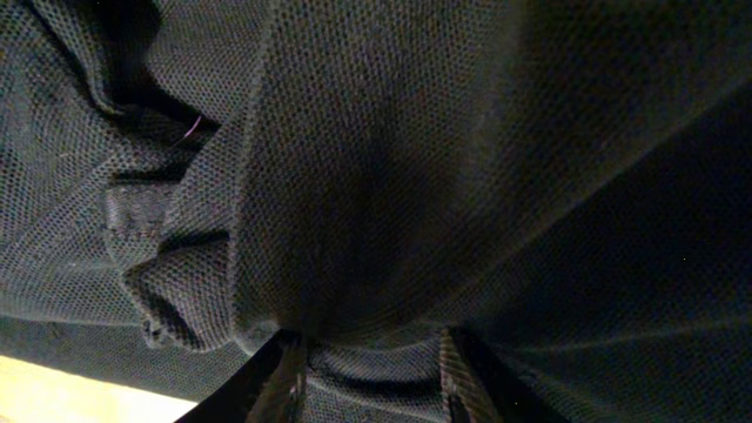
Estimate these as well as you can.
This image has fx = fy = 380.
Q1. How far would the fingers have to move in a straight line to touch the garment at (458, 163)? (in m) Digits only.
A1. 0.05

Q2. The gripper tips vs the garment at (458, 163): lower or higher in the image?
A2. lower

